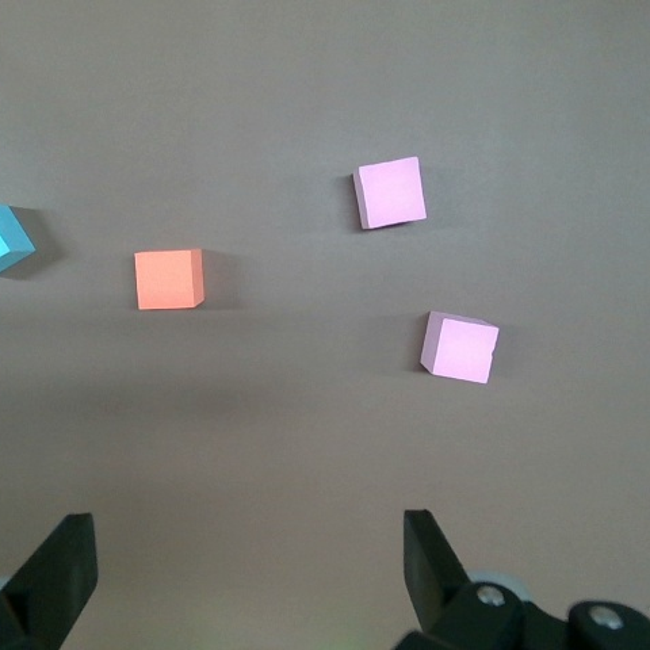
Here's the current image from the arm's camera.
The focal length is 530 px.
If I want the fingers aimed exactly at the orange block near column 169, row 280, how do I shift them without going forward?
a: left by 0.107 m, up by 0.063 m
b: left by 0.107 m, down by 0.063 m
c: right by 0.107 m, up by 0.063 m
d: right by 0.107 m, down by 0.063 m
a
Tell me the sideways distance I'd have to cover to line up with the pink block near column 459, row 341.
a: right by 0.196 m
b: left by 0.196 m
a
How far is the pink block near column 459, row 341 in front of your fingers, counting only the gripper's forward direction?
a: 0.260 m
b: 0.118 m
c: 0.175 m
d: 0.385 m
d
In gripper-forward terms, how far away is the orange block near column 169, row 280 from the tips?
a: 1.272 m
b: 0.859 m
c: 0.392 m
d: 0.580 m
c
